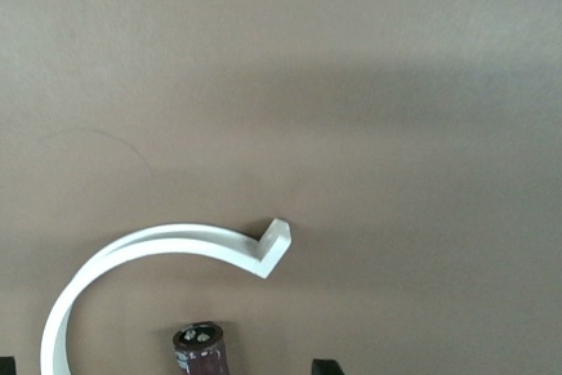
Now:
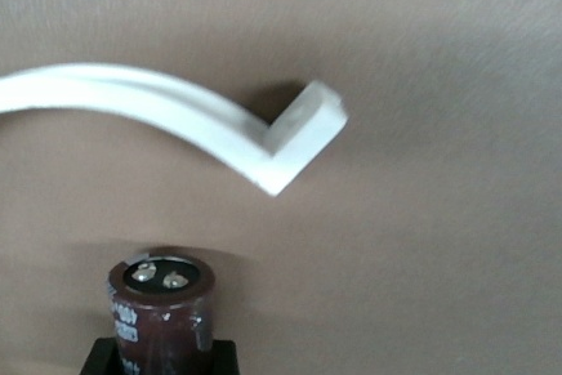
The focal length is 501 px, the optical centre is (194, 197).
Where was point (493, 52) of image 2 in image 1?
[361, 188]
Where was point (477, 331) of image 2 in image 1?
[394, 330]
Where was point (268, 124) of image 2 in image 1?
[257, 241]
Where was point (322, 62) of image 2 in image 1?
[278, 206]
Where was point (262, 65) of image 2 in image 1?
[249, 212]
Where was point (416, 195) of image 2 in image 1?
[341, 262]
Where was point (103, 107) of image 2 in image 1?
[178, 251]
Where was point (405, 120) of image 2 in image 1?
[326, 226]
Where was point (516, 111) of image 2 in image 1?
[381, 213]
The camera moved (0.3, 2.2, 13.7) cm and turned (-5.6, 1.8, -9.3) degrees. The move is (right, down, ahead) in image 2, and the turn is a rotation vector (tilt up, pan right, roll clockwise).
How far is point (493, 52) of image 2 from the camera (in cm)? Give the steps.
Same point in image 1: (361, 188)
Lens distortion: small
Without the rotation = (361, 188) rotated by (5.6, -1.8, 9.3) degrees = (348, 165)
Shift in x = 348 - 493 = -145 px
Pixels from centre = 348 - 194 = 154 px
Depth = (focal length * move right - pixels from centre * move ahead) / shift = (501 * 0.3 - 154 * 13.7) / (-145) = (150.3 - 2109.8) / (-145) = -1959.5 / (-145) = 13.5 cm
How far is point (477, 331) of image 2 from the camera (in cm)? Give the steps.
Same point in image 1: (394, 330)
Lens distortion: small
Without the rotation = (394, 330) rotated by (5.6, -1.8, 9.3) degrees = (352, 306)
Shift in x = 352 - 477 = -125 px
Pixels from centre = 352 - 194 = 158 px
Depth = (focal length * move right - pixels from centre * move ahead) / shift = (501 * 0.3 - 158 * 13.7) / (-125) = (150.3 - 2164.6) / (-125) = -2014.3 / (-125) = 16.1 cm
